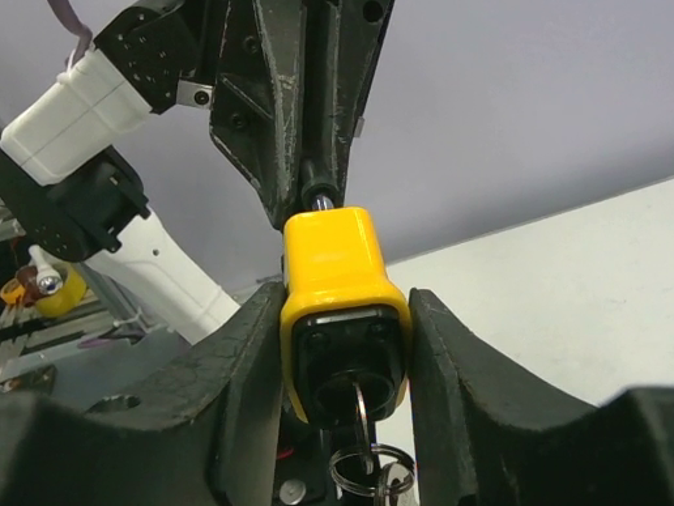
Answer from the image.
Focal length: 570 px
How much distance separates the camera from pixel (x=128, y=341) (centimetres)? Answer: 91.4 centimetres.
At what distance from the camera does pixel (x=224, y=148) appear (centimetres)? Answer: 21.6 centimetres.
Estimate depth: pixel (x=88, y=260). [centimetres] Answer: 52.5 centimetres.
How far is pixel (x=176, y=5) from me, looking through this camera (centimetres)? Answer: 29.0 centimetres.
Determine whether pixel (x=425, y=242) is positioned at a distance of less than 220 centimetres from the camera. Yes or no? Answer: Yes.
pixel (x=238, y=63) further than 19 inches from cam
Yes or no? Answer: No.
